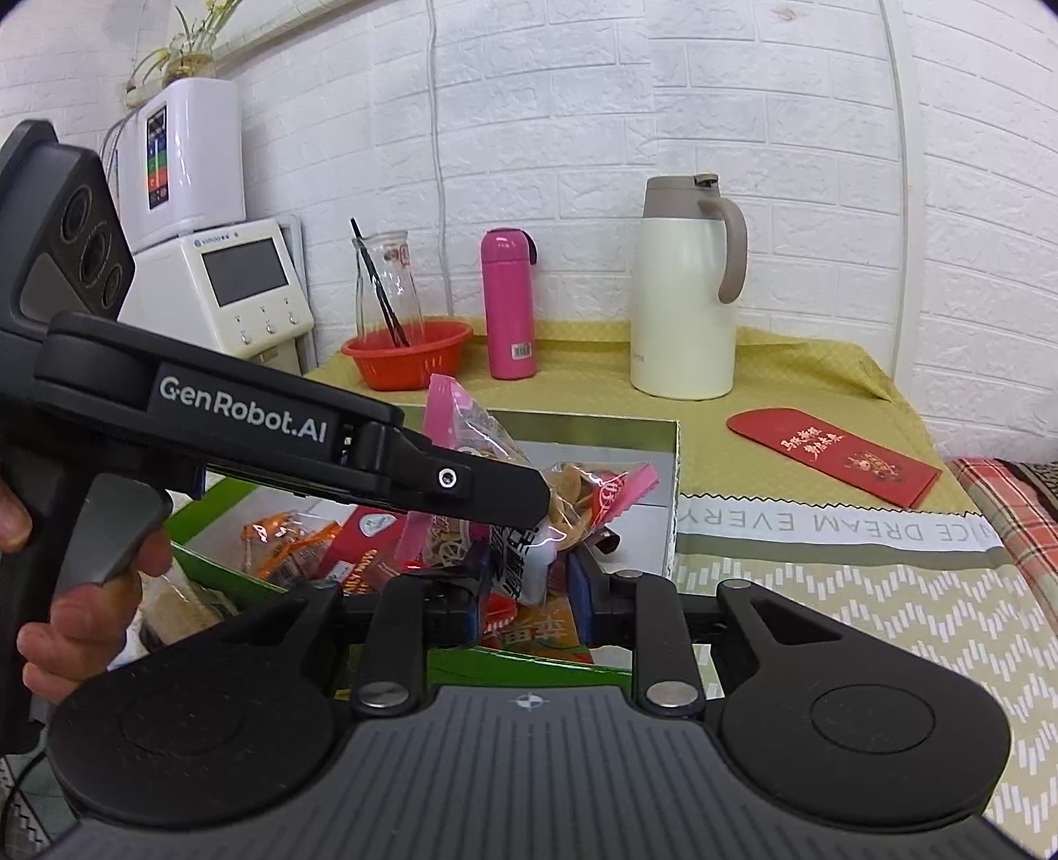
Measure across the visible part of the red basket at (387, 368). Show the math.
Physical size ~ 14.4 cm
Edge pixels: (358, 369), (463, 346)
Apparent size = sqrt((463 - 358)**2 + (369 - 346)**2) = 107 px
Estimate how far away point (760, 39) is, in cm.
43.7
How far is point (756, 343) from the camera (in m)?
0.592
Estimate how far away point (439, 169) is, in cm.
65.5
